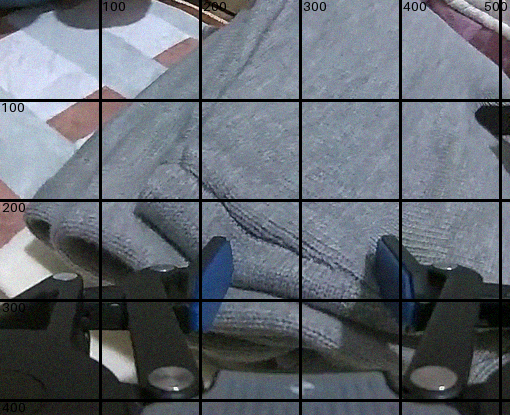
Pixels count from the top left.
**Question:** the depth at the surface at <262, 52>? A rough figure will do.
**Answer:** 0.20 m

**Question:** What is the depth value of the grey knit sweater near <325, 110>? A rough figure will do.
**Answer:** 0.18 m

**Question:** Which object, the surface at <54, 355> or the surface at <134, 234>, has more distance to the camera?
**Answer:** The surface at <134, 234>

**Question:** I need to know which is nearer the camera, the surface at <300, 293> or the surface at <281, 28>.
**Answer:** The surface at <300, 293>

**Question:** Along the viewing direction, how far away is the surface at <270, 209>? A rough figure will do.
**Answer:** 0.15 m

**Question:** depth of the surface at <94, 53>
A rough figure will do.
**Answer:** 0.40 m

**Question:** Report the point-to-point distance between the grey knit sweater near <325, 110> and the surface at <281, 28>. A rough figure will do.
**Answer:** 0.06 m

